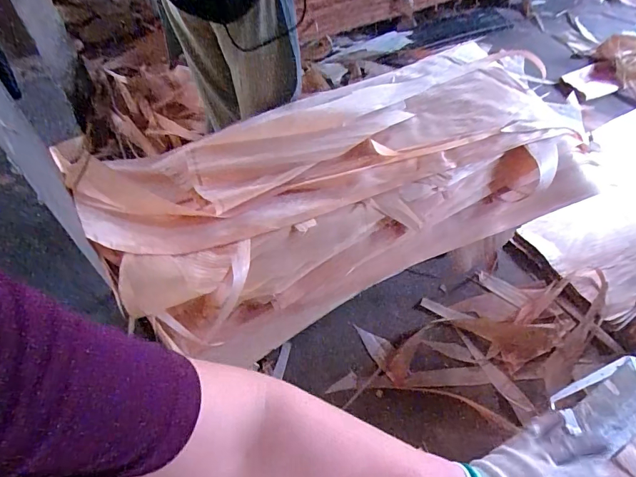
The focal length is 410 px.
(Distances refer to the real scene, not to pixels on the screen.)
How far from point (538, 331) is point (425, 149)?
0.763 meters

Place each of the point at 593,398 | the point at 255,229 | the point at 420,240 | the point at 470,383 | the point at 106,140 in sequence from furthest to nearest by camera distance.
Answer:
1. the point at 106,140
2. the point at 470,383
3. the point at 420,240
4. the point at 255,229
5. the point at 593,398

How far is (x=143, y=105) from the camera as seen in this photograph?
1612mm

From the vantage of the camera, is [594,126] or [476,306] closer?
[476,306]

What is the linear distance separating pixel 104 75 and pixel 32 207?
1.471 m

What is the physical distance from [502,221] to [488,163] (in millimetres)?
165

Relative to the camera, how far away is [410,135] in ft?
3.551

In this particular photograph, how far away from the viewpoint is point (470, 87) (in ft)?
3.964

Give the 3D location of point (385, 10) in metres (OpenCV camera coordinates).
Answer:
(0.324, -1.085, 1.954)

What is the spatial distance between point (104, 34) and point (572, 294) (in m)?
2.005

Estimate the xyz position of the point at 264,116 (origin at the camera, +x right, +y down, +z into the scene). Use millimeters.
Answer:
(-140, -321, 1088)

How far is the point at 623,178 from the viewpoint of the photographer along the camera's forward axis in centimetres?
171.3

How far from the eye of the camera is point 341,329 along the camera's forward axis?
49.16 inches

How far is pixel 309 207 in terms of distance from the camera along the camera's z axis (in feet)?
2.967

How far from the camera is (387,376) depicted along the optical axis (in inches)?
49.25

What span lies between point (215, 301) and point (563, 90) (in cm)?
221.0

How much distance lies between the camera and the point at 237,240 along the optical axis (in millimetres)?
826

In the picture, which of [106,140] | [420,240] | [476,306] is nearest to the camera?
[420,240]

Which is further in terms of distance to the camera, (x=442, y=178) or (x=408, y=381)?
(x=408, y=381)

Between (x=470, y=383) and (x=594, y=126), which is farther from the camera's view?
(x=594, y=126)

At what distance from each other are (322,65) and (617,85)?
164.8cm

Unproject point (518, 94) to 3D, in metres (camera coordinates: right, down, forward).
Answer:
(0.620, -0.444, 1.247)

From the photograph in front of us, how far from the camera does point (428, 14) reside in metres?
2.127
